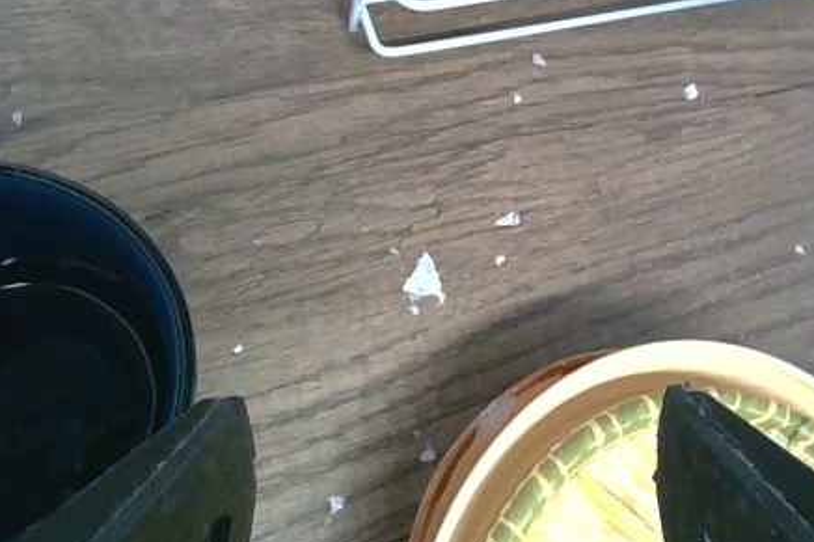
camera range to the dark blue cup (meters):
0.207
end effector lateral offset to the dark blue cup (meters):
0.123 to the left
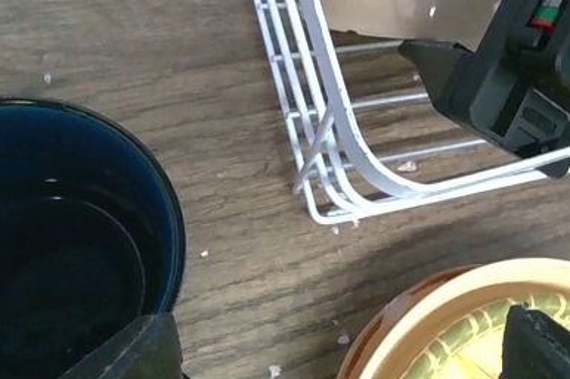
camera range to the dark blue cup at 22,227 (meters):
0.221
end effector lateral offset to the dark blue cup at 22,227 (meters):
0.122 to the left
